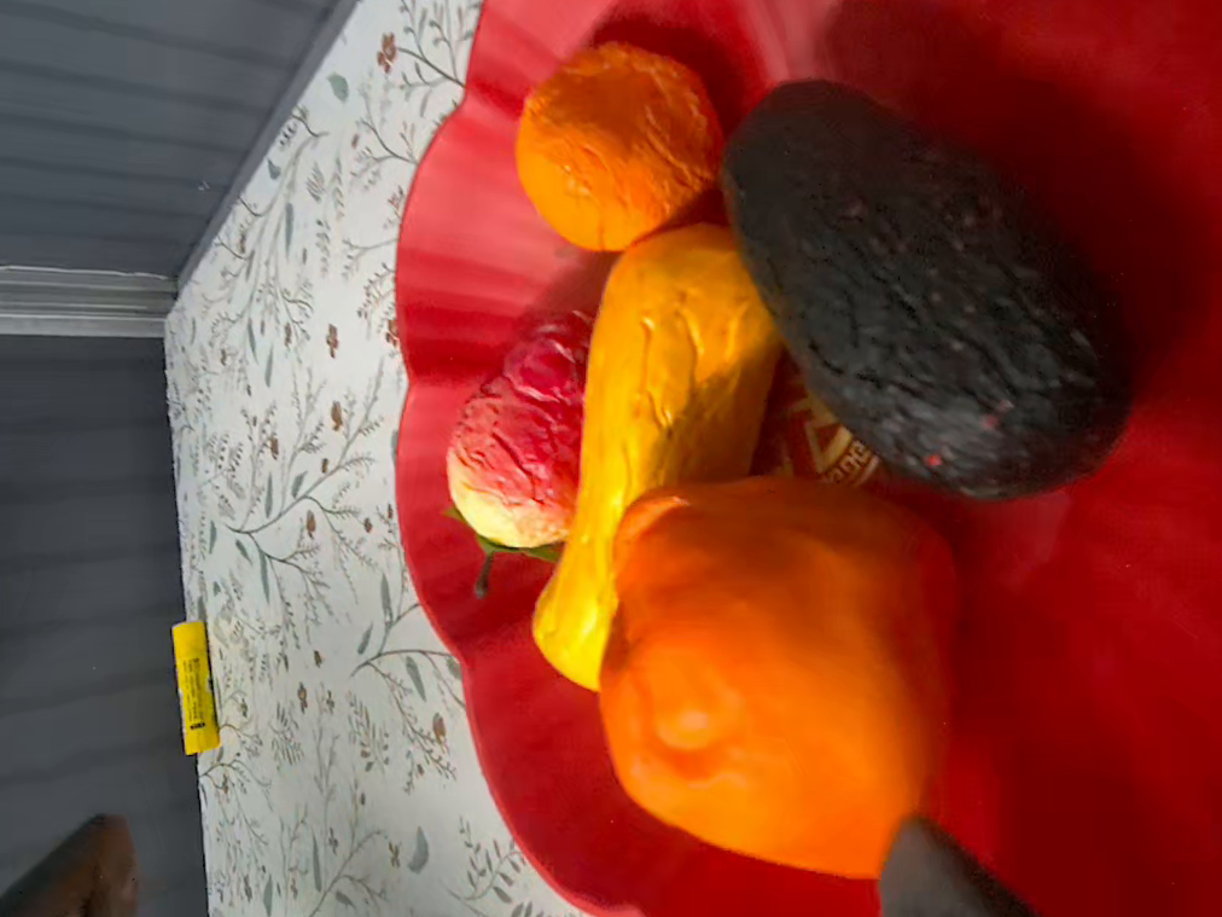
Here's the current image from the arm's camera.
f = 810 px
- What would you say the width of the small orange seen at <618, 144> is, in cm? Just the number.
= 5.1
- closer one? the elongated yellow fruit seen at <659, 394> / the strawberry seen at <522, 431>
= elongated yellow fruit
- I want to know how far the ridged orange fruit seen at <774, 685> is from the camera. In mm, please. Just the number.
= 137
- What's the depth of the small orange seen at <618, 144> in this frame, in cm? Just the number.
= 20.3
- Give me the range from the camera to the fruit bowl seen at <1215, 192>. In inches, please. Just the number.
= 4.8
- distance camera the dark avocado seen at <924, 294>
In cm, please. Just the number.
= 13.6
